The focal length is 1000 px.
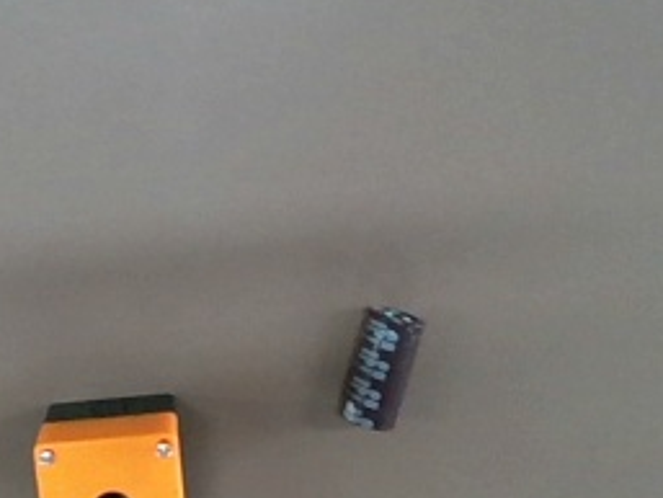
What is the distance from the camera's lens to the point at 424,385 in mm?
572

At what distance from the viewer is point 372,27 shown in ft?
1.732

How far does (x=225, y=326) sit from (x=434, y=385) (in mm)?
122

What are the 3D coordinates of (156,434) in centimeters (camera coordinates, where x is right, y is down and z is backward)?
(-8.7, 9.2, -48.9)

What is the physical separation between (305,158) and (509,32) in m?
0.123

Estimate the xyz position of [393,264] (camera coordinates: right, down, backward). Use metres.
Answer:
(0.032, 0.008, -0.555)

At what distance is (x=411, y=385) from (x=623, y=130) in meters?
0.177

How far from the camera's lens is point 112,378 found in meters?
0.541

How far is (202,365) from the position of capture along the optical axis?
0.548m

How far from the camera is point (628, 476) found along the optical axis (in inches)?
23.74

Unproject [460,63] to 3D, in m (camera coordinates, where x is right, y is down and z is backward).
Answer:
(0.065, -0.097, -0.540)

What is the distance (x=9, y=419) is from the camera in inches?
21.09

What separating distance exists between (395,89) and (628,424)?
0.234 m

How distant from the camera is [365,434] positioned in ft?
1.876

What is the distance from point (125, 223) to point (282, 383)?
0.125m

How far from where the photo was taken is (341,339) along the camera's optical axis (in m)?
0.559

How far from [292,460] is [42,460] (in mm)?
149

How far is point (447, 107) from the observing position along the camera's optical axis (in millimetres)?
543
